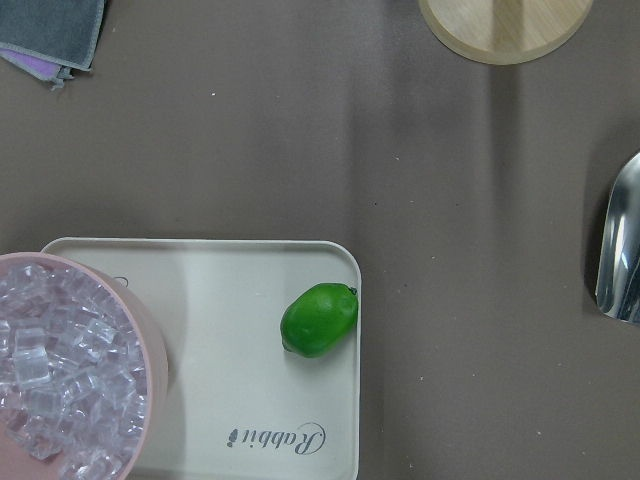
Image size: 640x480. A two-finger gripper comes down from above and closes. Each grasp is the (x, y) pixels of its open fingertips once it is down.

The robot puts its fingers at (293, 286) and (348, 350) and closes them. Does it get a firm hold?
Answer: Yes

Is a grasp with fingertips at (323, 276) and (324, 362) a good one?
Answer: Yes

